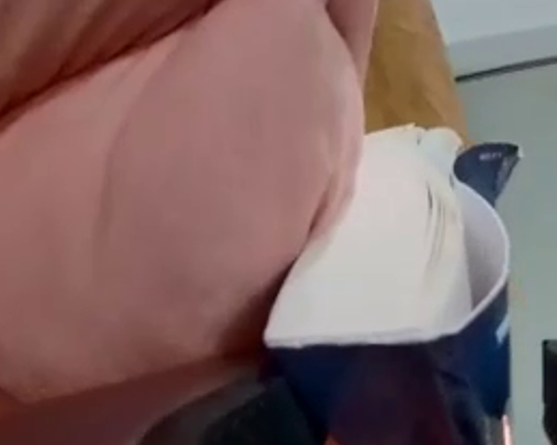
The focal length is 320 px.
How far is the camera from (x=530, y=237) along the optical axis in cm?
85.2

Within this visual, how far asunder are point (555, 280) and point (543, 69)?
2.700 ft

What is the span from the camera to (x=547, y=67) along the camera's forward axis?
84.3 centimetres

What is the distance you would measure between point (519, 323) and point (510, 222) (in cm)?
35.5

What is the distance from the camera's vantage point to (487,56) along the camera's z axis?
873 millimetres

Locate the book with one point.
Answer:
(411, 284)

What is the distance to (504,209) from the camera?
0.895 metres

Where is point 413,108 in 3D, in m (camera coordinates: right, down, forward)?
(0.352, -0.318, 0.809)

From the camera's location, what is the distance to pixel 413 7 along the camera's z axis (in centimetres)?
82.2

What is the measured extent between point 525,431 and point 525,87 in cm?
129.3

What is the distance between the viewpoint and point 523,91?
2.893 feet

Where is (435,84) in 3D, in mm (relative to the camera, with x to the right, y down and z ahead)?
(412, -393, 787)

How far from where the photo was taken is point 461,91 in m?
0.982

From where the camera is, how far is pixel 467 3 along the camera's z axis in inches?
31.98
